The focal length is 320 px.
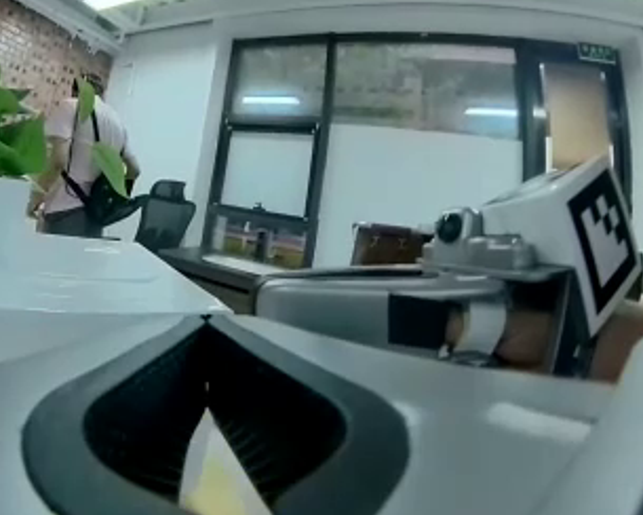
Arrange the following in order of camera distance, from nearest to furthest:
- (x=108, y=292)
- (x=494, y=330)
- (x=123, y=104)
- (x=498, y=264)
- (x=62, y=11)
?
(x=494, y=330), (x=498, y=264), (x=108, y=292), (x=62, y=11), (x=123, y=104)

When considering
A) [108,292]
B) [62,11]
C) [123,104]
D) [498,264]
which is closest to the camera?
[498,264]

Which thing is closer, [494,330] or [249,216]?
[494,330]

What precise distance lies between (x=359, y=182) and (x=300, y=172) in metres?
0.497

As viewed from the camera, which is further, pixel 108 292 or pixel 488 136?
pixel 488 136

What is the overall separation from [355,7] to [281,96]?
3.252 ft

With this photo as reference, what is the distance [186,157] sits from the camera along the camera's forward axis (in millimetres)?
2491

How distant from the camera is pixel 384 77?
2459mm

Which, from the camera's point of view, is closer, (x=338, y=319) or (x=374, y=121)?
(x=338, y=319)

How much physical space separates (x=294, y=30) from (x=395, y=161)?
1455 millimetres

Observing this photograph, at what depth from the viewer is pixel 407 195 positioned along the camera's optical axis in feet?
8.449

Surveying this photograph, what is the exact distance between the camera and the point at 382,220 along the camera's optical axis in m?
2.620

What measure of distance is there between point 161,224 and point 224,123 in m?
1.139

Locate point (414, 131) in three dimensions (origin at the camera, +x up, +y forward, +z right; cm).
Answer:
(96.1, 250.3, 78.6)

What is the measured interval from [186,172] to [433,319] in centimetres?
275.9

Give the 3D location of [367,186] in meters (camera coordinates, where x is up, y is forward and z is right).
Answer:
(0.552, 2.602, 0.385)

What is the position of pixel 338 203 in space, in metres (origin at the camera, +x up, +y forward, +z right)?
(0.430, 2.645, 0.146)

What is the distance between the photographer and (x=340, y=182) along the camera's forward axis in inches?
103.18

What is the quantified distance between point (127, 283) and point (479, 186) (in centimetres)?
270.3

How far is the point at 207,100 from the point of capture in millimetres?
2393

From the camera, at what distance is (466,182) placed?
251.6 centimetres

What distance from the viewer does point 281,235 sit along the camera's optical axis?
2.670 m

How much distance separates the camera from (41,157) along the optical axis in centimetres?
21.0
